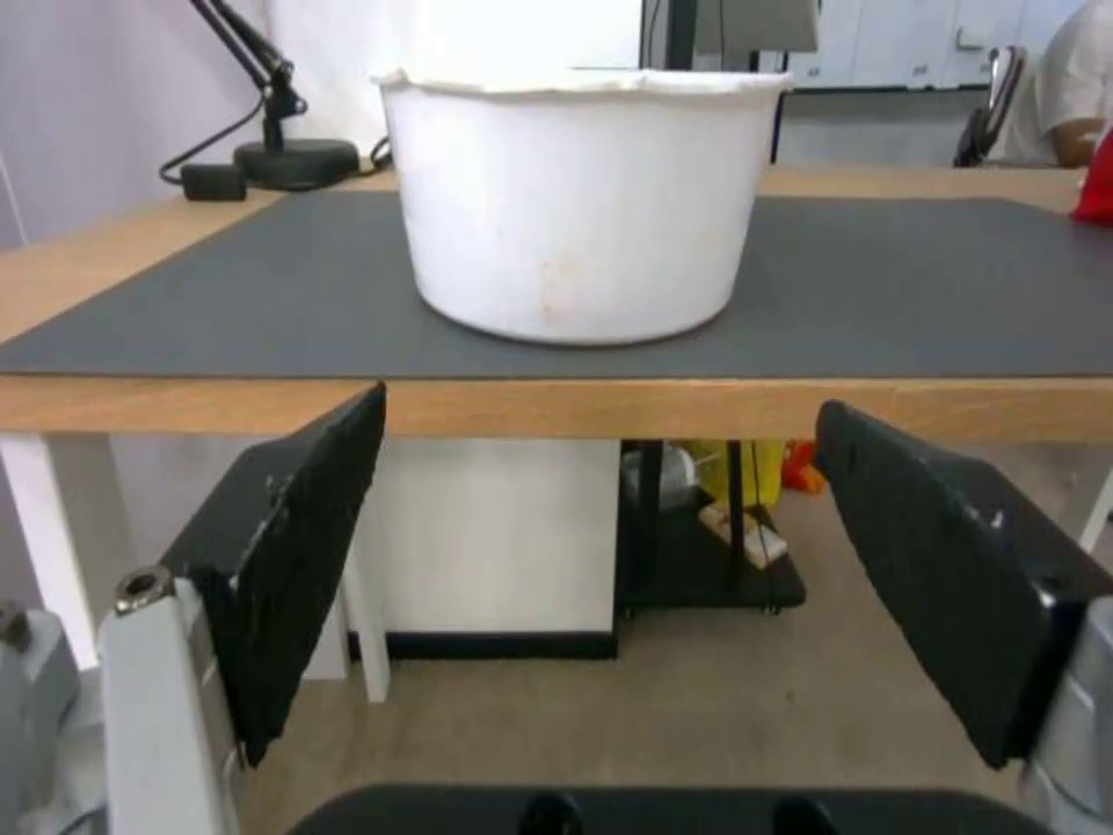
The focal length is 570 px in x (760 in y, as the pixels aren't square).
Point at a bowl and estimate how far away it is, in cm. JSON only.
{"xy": [580, 210], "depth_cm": 25.7}
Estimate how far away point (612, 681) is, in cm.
117.5
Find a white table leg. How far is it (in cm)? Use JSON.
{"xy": [35, 523], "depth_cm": 35.3}
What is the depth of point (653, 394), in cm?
27.7
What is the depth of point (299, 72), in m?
0.825
